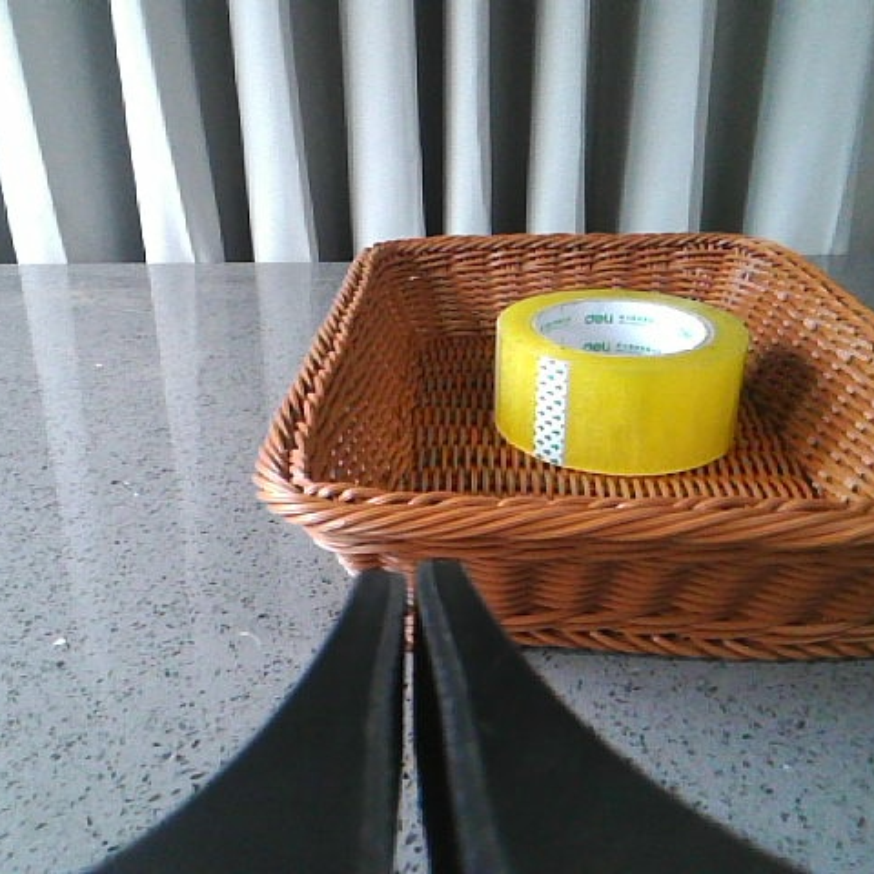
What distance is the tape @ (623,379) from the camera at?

About 36.4 centimeters.

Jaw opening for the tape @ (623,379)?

About 10.7 centimeters.

